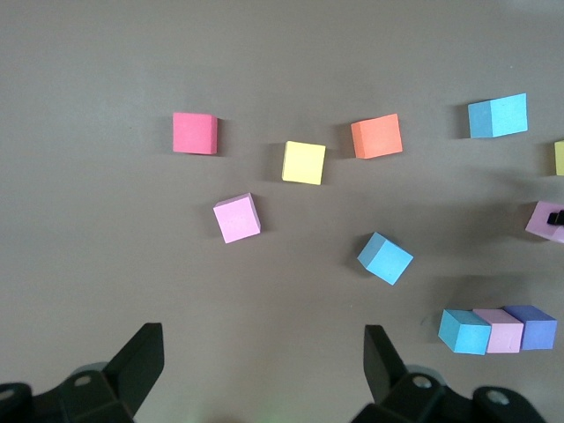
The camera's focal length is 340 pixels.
Q1. width of the pink block at (195, 131) (meters)? Just the number.
A1. 0.065

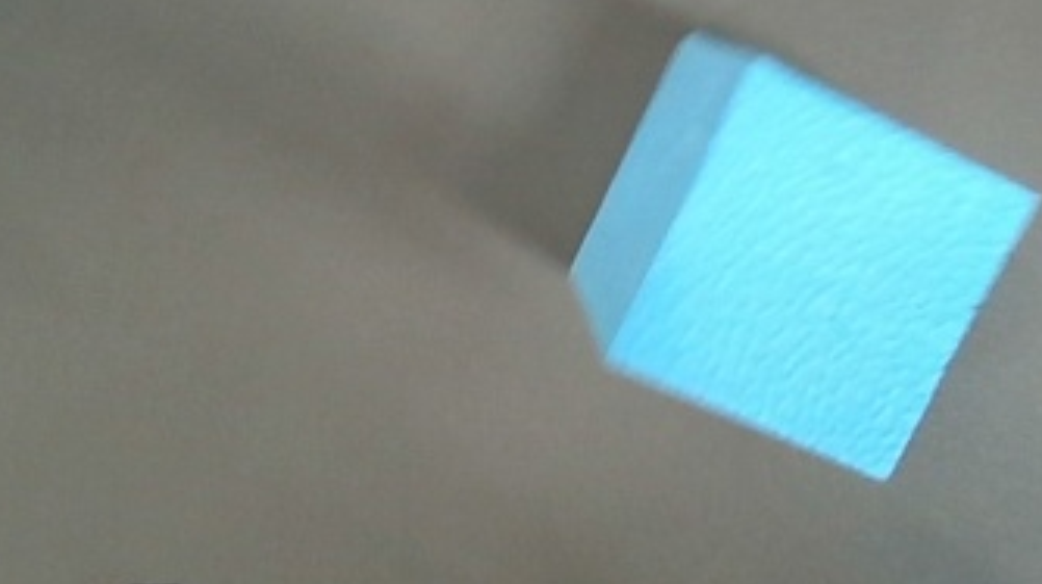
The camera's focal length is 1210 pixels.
Q2. width of the light blue block (meters)? Just the number.
A2. 0.077

